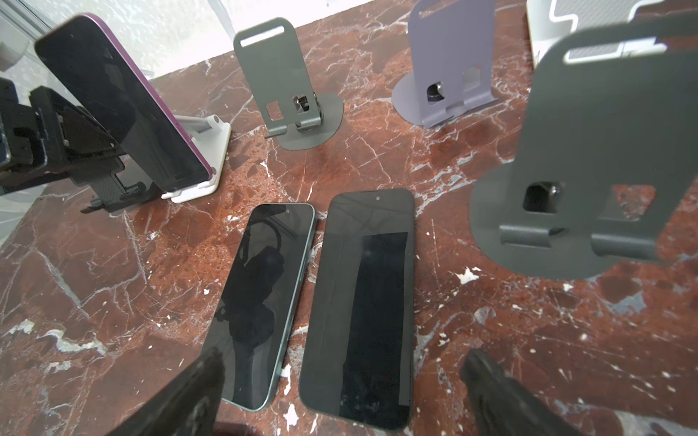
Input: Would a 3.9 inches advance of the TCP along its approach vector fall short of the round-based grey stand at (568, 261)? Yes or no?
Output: no
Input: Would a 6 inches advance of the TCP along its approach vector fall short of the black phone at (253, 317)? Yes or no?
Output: no
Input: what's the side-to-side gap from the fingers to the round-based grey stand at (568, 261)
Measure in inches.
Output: 5.5 to the right
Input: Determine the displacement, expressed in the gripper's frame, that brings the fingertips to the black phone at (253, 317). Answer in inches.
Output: 2.6 to the left / 2.5 down / 3.1 forward
